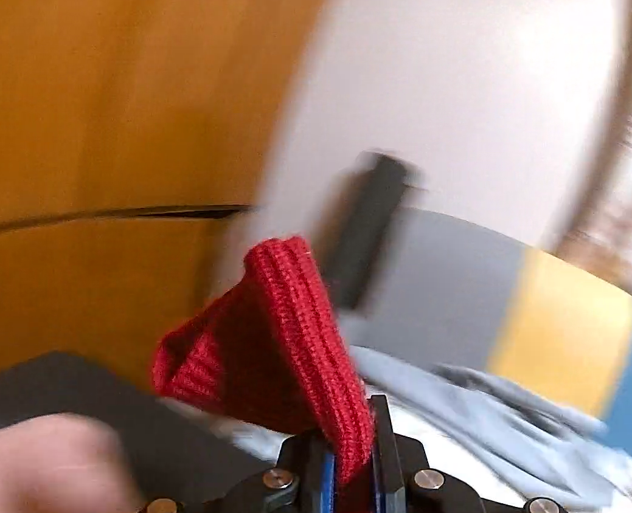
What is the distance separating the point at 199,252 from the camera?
1.11 meters

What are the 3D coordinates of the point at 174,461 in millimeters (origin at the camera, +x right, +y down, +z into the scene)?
(-174, 236, 377)

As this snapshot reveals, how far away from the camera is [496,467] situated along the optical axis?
61.1cm

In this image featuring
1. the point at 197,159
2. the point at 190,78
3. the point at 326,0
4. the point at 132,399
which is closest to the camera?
the point at 132,399

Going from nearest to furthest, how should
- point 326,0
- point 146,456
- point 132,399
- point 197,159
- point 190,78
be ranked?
point 146,456
point 132,399
point 190,78
point 197,159
point 326,0

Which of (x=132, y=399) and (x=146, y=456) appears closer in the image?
(x=146, y=456)

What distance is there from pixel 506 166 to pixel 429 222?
1.154 ft

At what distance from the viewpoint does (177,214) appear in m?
0.98

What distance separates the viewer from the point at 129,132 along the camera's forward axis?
2.395 feet

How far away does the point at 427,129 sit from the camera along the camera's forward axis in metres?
1.14

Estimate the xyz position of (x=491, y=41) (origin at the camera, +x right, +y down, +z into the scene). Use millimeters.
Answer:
(563, -755, 1022)

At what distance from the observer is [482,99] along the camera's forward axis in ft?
3.49

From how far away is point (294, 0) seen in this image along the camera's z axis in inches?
40.07

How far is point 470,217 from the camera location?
112.3 centimetres

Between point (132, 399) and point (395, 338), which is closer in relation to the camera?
point (132, 399)

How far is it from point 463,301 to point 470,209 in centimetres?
35.5

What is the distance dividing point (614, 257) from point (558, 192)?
27.3cm

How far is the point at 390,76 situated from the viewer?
1.16m

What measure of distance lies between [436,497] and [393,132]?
123.3 cm

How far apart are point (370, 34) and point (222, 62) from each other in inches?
22.73

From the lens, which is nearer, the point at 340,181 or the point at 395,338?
the point at 395,338

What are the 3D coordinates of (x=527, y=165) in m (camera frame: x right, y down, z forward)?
(0.658, -0.309, 1.036)

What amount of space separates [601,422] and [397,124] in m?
1.10
